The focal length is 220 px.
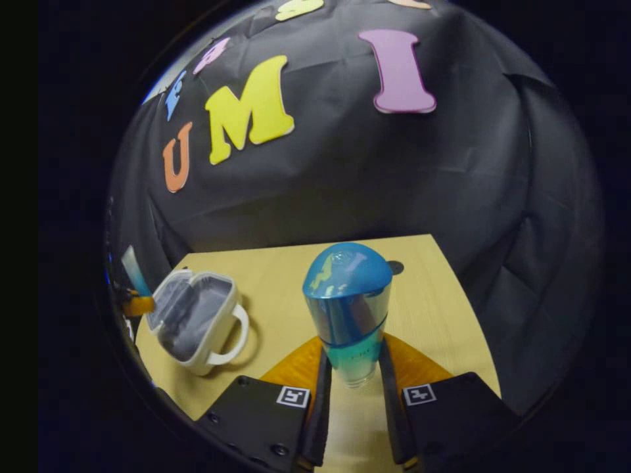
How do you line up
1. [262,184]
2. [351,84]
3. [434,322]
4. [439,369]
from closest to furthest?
[439,369] → [434,322] → [351,84] → [262,184]

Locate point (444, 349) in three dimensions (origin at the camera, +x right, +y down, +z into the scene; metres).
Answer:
(0.205, 0.221, 0.246)

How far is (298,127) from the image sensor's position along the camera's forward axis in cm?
48.6

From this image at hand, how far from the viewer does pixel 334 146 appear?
49.1 centimetres

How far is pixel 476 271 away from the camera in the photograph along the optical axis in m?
0.633

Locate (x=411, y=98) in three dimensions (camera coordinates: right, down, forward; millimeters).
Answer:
(206, -387, 354)

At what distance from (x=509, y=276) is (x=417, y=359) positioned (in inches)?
36.43

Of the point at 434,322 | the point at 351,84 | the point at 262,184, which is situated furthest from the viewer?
the point at 262,184

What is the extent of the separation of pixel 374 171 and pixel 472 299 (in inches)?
32.98

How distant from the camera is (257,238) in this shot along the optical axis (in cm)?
72.2

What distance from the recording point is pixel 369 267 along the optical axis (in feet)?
0.277

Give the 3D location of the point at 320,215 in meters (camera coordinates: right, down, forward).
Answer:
(0.014, -0.073, 0.624)

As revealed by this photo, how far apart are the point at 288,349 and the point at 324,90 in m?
0.676

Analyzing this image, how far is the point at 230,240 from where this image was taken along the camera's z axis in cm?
76.0

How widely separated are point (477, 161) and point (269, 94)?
642 mm

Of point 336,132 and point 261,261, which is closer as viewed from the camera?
point 336,132

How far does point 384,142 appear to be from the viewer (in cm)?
45.8

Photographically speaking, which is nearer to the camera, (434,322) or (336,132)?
(434,322)

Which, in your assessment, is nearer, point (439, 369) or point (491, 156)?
point (439, 369)

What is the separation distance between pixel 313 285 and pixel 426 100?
21.49 inches

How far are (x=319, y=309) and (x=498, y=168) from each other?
26.74 inches

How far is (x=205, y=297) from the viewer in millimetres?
512

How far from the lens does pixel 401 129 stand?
1.396ft
